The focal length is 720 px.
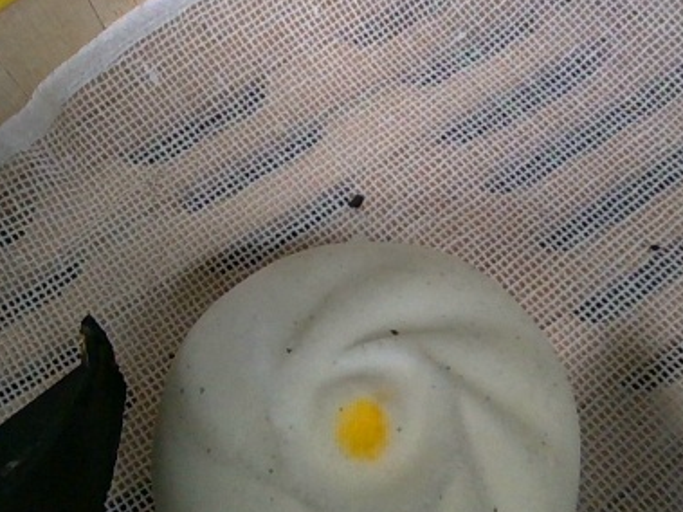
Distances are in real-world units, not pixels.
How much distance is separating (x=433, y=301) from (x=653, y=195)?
0.192ft

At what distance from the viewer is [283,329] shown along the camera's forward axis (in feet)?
0.288

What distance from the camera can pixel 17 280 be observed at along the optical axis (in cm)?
12.0

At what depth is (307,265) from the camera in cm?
9.5

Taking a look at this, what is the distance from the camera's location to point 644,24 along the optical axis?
131 mm

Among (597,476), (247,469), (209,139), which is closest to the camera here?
(247,469)

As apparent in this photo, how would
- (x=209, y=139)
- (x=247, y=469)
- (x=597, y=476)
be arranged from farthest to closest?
(x=209, y=139)
(x=597, y=476)
(x=247, y=469)

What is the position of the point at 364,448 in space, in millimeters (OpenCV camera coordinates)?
(3, 21, 78)

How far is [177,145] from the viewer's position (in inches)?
5.09

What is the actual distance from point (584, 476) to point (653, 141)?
0.061 meters

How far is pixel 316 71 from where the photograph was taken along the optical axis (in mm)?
133

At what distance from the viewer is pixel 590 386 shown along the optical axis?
11.4cm

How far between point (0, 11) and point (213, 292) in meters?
0.054

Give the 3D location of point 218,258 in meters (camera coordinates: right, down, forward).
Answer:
(-0.021, 0.000, 0.123)

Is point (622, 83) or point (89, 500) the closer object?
point (89, 500)

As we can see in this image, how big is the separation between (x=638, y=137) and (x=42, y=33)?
10.4cm

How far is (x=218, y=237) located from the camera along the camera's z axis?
125 millimetres

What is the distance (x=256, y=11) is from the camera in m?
0.129

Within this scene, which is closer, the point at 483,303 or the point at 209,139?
the point at 483,303

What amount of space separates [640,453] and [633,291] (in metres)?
0.026

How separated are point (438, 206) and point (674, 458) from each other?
54 millimetres

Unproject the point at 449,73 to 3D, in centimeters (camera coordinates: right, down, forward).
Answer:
(2.0, -3.5, 13.4)

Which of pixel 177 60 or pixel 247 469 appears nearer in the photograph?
pixel 247 469
